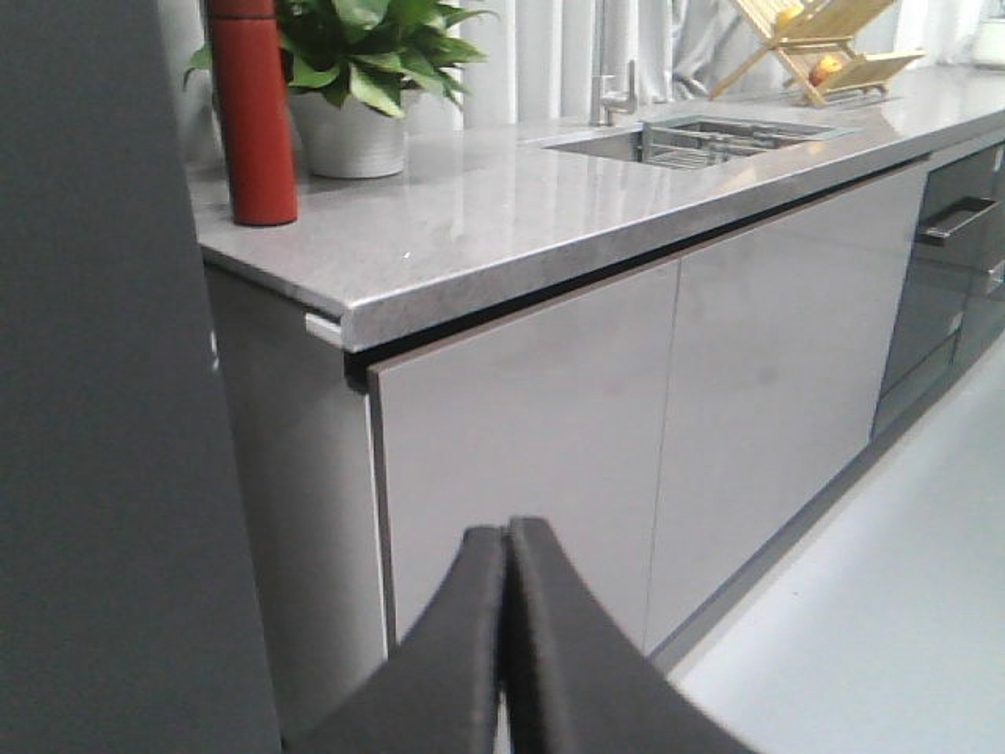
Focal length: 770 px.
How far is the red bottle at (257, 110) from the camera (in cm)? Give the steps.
Physical span ≈ 7.0 cm
Endpoints: (218, 116), (287, 107)
Apparent span = √((287 − 218)² + (116 − 107)²) = 70 px
Distance = focal length × physical span / apparent span = 770 × 7.0 / 70 = 77.0 cm
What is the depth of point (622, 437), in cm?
104.0
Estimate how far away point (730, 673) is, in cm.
150.5
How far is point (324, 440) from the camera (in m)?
0.762
